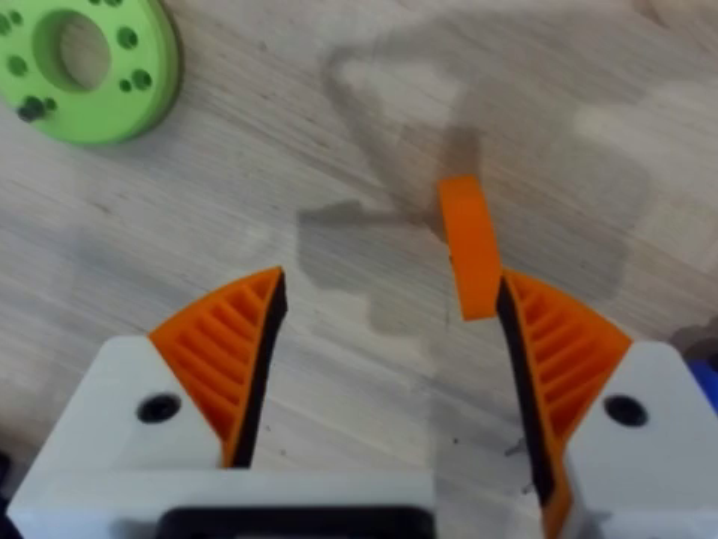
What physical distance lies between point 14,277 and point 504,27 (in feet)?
1.010

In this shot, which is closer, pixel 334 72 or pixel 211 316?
pixel 211 316

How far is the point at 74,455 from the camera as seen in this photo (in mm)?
106

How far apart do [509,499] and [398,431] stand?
3.55 inches

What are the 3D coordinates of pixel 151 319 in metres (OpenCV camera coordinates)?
(-0.124, 0.030, 0.333)

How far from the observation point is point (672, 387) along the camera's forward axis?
116 mm

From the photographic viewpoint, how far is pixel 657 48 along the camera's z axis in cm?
25.7

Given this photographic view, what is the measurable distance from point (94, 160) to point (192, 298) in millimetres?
92

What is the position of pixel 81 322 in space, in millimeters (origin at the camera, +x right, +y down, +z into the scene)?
(-168, 32, 338)

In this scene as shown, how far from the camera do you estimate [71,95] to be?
26.9 centimetres

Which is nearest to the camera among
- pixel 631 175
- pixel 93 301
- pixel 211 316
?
pixel 211 316

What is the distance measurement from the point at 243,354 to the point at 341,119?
17.3 cm

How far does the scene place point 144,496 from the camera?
0.096 m

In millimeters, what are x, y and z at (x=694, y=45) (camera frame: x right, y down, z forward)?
(161, -107, 255)

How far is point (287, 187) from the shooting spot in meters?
0.297

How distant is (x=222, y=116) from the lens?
0.937 ft

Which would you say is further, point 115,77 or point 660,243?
point 660,243

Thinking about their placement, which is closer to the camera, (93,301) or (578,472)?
(578,472)

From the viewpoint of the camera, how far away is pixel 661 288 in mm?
300

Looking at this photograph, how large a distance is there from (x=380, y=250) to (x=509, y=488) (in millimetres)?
185

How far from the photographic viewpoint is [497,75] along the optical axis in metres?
0.267

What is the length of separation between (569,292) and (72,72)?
0.288 metres

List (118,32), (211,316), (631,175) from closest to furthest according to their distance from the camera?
(211,316) < (118,32) < (631,175)
